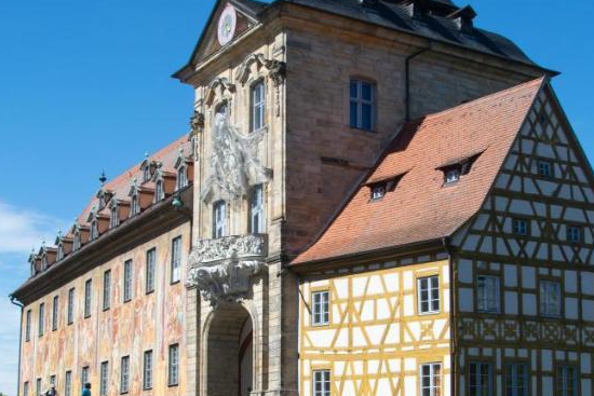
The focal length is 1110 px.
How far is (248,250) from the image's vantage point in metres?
26.3

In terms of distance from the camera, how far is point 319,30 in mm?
26869

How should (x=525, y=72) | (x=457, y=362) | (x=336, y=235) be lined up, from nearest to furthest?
(x=457, y=362) → (x=336, y=235) → (x=525, y=72)

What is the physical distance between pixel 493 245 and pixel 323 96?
21.2ft

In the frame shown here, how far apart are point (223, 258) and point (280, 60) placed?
487cm

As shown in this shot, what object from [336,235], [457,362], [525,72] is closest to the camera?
[457,362]

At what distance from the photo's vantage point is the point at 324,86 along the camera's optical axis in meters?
26.9

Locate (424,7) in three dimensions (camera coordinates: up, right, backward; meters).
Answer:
(5.09, 3.43, -30.07)

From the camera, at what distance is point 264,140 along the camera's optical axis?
27.0m

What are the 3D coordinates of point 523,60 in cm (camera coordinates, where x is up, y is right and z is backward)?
(371, 616, -3041)

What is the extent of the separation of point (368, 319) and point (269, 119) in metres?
6.01

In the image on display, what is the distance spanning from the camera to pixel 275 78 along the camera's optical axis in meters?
26.4

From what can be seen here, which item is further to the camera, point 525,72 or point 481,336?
point 525,72

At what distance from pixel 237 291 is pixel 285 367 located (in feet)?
8.52

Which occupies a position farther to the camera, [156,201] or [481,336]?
[156,201]

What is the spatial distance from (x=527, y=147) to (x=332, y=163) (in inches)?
204

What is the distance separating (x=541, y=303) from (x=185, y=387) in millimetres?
11237

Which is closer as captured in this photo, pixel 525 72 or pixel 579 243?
pixel 579 243

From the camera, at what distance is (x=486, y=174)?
75.4 ft

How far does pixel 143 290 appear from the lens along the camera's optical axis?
3610cm

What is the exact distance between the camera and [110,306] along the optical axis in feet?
130

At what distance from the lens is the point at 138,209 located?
3723 cm

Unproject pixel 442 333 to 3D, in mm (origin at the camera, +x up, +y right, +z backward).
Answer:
(-2687, 2875, -21726)
